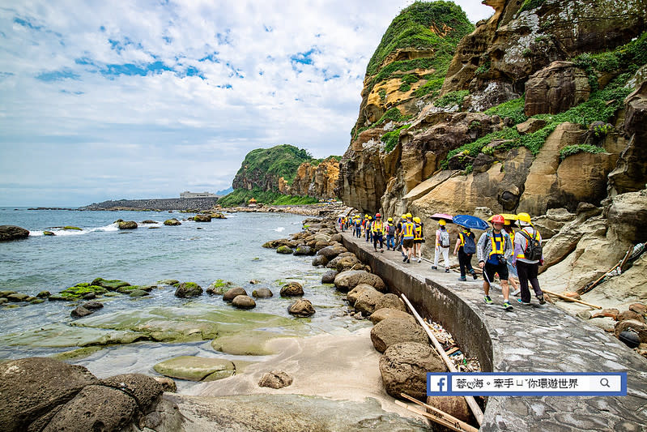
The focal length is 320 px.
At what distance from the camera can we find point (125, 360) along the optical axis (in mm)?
7770

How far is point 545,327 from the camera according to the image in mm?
5656

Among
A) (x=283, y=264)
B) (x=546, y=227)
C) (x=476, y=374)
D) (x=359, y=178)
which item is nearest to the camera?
(x=476, y=374)

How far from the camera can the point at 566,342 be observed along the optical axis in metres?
5.06

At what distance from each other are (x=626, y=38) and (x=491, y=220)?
637 inches

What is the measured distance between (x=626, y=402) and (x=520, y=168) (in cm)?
1116

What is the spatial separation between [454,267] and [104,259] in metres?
23.3

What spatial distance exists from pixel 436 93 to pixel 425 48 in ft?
42.7

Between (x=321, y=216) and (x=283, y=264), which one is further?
(x=321, y=216)

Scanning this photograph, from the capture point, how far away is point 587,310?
691cm

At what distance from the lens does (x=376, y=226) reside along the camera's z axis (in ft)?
58.1

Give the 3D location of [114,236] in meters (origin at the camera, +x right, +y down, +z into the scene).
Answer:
(-24.92, 2.41, 38.56)

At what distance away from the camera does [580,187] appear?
1155 cm

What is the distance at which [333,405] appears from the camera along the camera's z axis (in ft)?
17.0

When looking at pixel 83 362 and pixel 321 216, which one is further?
pixel 321 216

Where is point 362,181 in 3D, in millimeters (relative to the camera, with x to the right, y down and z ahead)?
(3636, -3182, 30250)

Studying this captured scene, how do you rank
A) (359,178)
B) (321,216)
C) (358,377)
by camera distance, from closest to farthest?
(358,377) < (359,178) < (321,216)

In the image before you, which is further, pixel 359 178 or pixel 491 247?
pixel 359 178

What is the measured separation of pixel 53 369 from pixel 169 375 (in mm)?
3617

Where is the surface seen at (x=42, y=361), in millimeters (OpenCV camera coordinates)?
(-3300, 1702, 3797)

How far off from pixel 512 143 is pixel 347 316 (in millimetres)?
10102

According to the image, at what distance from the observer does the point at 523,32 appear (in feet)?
58.2

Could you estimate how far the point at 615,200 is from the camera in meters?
8.45
